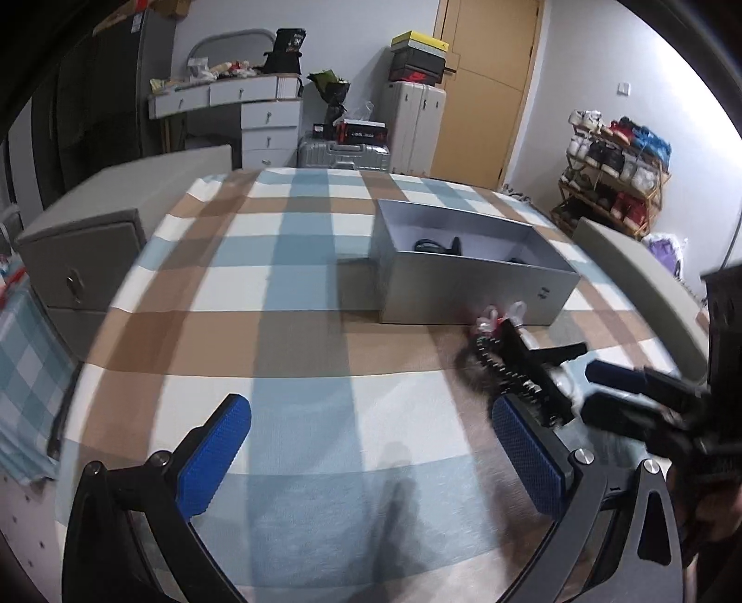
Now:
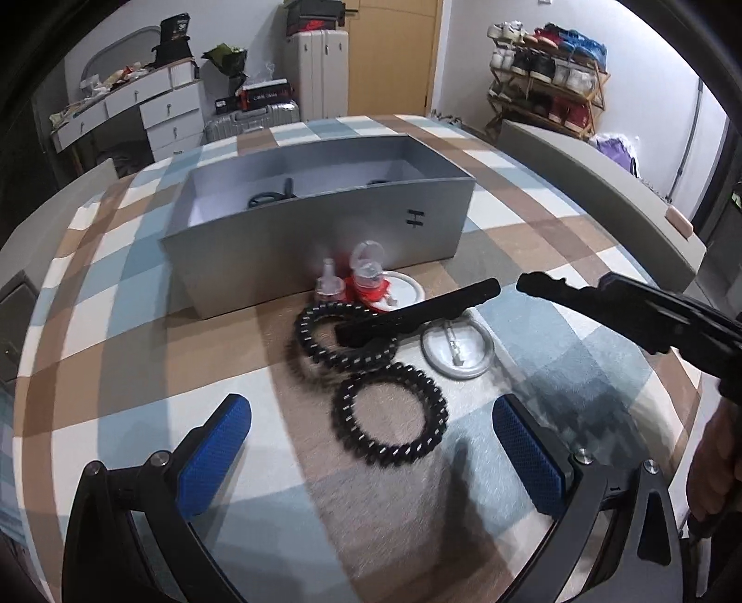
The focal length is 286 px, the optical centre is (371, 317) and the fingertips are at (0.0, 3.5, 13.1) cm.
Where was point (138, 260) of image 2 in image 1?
[289, 253]
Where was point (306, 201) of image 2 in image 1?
[484, 262]
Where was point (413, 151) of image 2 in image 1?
[532, 240]
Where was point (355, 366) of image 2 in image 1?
[511, 378]
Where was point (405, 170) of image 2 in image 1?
[523, 252]
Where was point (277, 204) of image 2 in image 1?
[464, 258]
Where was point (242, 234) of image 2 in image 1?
[439, 270]
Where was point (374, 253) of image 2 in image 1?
[519, 311]
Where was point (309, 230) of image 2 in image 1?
[477, 283]
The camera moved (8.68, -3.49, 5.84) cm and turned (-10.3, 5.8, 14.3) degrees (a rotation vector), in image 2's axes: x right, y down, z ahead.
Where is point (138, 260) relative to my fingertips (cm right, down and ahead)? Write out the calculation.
In image 1: (289, 253)
Lens distortion: too large to triangulate
Depth ≈ 19.2 cm
Right of the camera ≈ -21.1 cm
Down from the camera ≈ -5.1 cm
From the fingertips = (right, down, depth) - fingertips = (-21.1, -5.1, 19.2) - (0.0, 3.5, 13.1) = (-21.1, -8.6, 6.1) cm
Is that point where the fingertips would close? no
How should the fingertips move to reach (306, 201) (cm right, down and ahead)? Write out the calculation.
In image 1: (484, 262)
Lens distortion: too large to triangulate
Depth ≈ 12.8 cm
Right of the camera ≈ -3.2 cm
Down from the camera ≈ -5.6 cm
From the fingertips = (right, down, depth) - fingertips = (-3.2, -5.6, 12.8) - (0.0, 3.5, 13.1) = (-3.2, -9.1, -0.3) cm
Is that point where the fingertips would close? no
